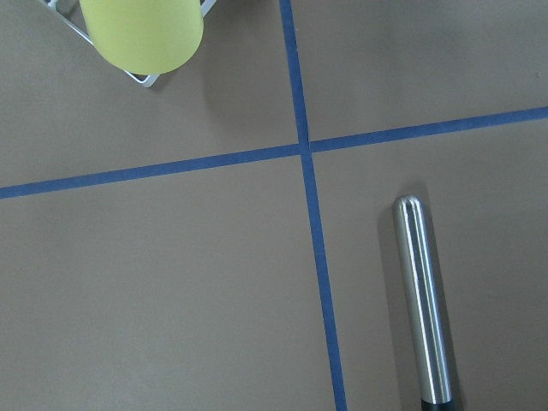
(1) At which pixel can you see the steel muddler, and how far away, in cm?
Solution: (422, 309), 33.3 cm
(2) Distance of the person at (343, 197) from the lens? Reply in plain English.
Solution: I don't see the person anywhere in the frame.
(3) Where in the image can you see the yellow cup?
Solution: (141, 30)
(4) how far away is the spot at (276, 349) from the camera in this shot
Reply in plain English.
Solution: Around 35.4 cm.
